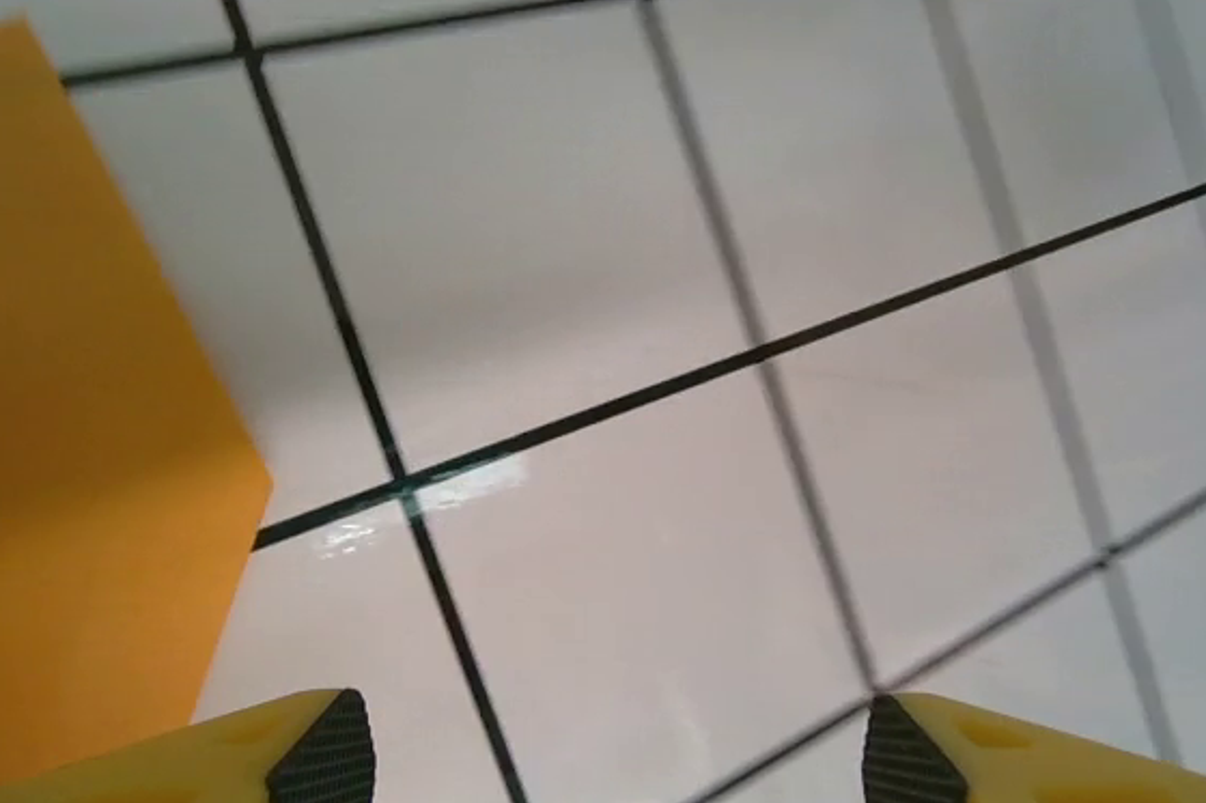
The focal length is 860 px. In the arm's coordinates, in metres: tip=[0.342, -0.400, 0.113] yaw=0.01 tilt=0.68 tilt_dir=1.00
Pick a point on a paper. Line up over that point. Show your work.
Paper: at (50, 435)
Going straight down, the gripper lands at: (424, 614)
Gap right in the picture ≈ -0.074 m
Gap up in the picture ≈ 0.038 m
Picture right, in the arm's axes = (cos(yaw), sin(yaw)) = (cos(0.01), sin(0.01)) = (1.000, 0.010)
Picture up, in the arm's axes = (-sin(yaw), cos(yaw)) = (-0.010, 1.000)
Move = gap right × picture right + gap up × picture up = -0.074 × (1.000, 0.010) + 0.038 × (-0.010, 1.000) = (-0.074, 0.037) m
Goal = tip + move = (0.342, -0.400) + (-0.074, 0.037) = (0.268, -0.363) m
Length of the move = √((-0.074)² + 0.037²) = 0.083 m
Lined up before moving (within 0.02 m)? 0.083 ≥ 0.02, so no
